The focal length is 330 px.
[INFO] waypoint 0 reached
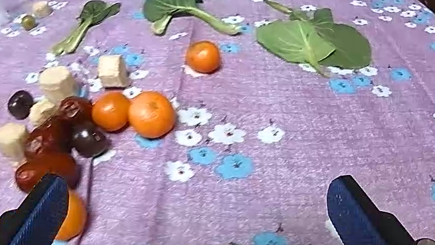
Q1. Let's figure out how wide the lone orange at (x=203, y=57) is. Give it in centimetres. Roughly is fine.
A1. 4

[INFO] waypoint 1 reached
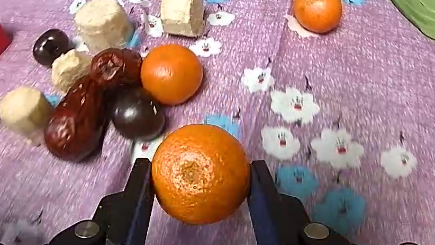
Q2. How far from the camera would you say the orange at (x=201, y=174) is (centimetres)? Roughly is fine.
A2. 10

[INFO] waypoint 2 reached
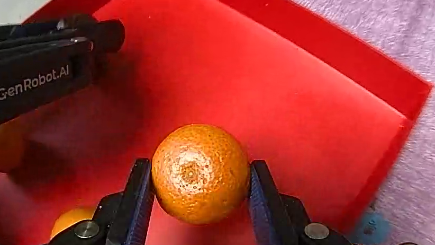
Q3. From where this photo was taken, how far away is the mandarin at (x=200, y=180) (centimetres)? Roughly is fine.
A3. 10

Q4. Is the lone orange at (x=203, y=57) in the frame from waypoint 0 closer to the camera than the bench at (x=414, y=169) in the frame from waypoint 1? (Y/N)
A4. N.

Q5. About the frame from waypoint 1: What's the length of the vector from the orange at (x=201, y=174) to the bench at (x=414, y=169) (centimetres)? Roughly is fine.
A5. 12

